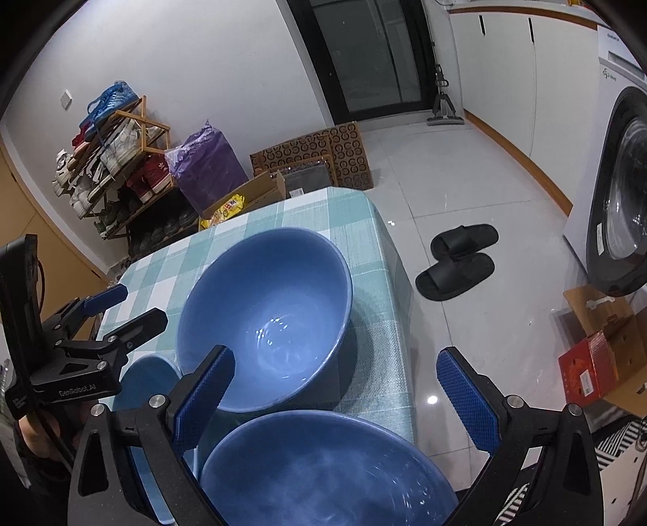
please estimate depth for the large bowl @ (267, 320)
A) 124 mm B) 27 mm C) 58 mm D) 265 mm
D
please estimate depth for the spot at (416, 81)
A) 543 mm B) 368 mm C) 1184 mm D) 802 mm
C
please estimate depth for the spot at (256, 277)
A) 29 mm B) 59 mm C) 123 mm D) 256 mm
D
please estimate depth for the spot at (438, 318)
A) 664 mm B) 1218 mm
A
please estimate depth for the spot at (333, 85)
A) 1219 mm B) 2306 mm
A
